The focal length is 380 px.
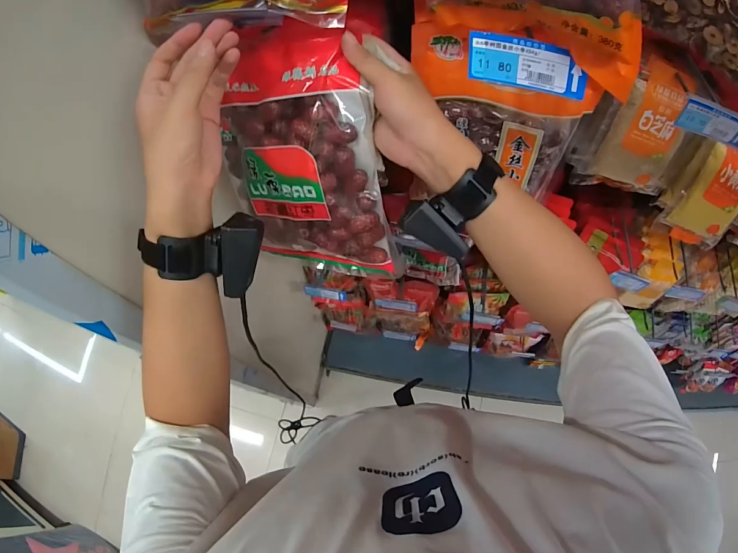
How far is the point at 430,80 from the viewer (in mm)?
357

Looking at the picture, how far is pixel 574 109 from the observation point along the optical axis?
338 millimetres

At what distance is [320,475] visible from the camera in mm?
292

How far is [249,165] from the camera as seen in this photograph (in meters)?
0.371

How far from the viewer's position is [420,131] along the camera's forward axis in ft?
0.975

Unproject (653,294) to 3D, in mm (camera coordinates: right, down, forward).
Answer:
(626, 41, 642)

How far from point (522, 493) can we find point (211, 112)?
0.378 metres

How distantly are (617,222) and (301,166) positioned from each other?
0.576m

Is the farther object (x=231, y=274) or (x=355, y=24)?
(x=355, y=24)

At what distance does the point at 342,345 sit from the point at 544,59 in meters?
1.315

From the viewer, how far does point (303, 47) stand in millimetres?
287

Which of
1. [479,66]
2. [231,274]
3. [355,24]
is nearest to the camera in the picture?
[479,66]

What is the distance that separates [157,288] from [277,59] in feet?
0.770

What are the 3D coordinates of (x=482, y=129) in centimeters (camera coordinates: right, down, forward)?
(13.3, -16.5, 39.2)

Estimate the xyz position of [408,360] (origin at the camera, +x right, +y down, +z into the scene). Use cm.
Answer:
(15.9, 33.0, 145.2)

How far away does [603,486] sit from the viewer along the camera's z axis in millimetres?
177

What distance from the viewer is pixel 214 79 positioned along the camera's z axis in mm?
268

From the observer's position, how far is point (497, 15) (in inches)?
9.46

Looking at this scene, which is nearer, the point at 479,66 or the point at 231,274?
the point at 479,66

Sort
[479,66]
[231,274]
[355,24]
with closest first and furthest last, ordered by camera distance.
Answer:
[479,66] < [231,274] < [355,24]

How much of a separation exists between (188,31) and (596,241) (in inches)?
26.81

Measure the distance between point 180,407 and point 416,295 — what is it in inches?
28.89
